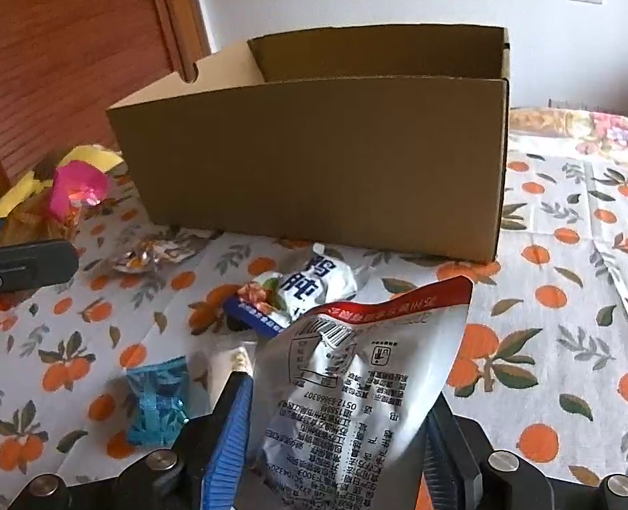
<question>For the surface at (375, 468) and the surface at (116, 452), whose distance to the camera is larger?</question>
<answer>the surface at (116, 452)</answer>
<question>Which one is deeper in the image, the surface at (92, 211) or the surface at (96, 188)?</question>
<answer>the surface at (92, 211)</answer>
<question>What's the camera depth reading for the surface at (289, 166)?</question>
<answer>26.4cm</answer>
